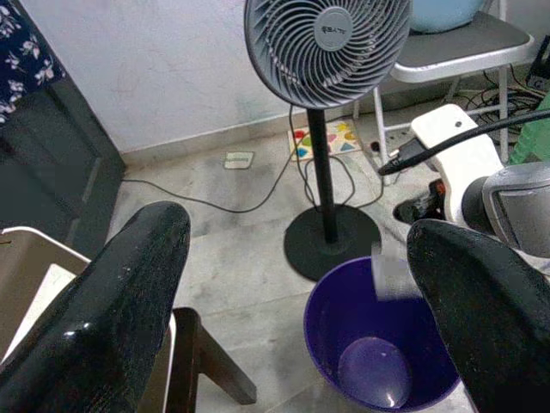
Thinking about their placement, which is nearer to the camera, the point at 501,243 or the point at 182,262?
the point at 501,243

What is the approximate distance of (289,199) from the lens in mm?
1179

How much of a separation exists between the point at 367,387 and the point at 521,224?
2.243ft

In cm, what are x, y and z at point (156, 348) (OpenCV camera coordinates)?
(-2.8, 3.3, 8.2)

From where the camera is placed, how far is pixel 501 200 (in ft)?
0.751

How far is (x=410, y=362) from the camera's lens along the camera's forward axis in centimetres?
77.8

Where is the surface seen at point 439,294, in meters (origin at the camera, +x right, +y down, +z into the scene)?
(0.041, 0.022, 0.087)

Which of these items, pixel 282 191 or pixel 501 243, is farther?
pixel 282 191

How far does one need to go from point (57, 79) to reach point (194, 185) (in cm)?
52.7

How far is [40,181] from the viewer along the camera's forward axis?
0.941 meters

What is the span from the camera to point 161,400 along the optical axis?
352mm

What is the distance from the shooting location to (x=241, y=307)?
3.131 ft

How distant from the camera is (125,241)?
0.072 metres

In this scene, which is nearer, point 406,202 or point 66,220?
point 406,202

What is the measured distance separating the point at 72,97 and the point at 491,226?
129.6 centimetres

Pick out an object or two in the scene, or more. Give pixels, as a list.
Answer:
- bin [344, 318]

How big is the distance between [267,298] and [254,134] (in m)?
0.697

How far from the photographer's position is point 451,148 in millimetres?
269
